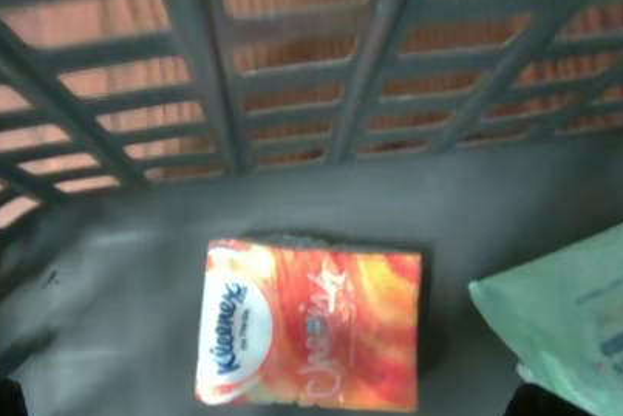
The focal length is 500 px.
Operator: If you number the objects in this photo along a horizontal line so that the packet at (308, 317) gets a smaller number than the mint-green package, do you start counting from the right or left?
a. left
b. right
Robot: a
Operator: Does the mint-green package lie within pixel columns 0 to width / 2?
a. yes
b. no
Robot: b
